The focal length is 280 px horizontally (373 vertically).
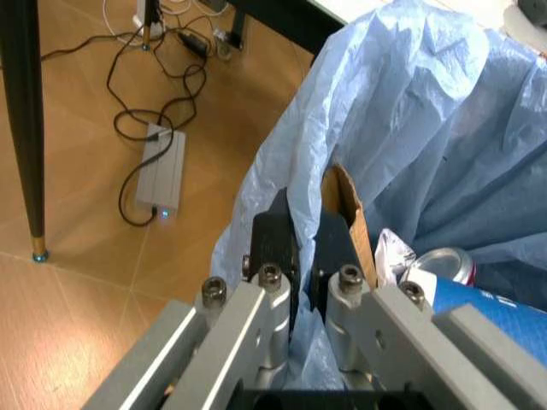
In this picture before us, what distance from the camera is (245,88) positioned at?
4.381 ft

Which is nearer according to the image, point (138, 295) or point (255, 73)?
point (138, 295)

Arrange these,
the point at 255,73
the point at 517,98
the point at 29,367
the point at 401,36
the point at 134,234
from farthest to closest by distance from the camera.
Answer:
the point at 255,73 > the point at 134,234 > the point at 29,367 > the point at 517,98 > the point at 401,36

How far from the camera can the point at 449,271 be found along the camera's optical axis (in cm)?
18.7

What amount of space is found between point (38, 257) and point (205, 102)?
722 mm

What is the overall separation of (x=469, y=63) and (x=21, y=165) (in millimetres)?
696

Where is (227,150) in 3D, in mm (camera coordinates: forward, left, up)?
(1138, 182, 178)

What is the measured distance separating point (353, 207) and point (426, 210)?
0.308 ft

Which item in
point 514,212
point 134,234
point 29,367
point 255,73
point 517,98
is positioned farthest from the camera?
point 255,73

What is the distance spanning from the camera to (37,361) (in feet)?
2.150

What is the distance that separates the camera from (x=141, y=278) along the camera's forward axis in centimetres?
81.5

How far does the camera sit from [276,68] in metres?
1.498

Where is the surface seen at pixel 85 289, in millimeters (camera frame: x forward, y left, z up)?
(749, 509, -164)

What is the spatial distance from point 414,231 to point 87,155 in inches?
39.18

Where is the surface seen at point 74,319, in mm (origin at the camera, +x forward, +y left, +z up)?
(715, 513, -216)

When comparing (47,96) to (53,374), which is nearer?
(53,374)

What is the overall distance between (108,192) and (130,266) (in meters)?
0.205

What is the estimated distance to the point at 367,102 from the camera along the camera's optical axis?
14.7cm

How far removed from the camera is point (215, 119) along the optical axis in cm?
117.9

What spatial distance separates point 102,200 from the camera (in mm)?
859

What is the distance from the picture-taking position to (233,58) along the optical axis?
1383 mm

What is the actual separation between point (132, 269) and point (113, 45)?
2.400ft

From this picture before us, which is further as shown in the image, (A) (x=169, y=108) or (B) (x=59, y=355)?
(A) (x=169, y=108)
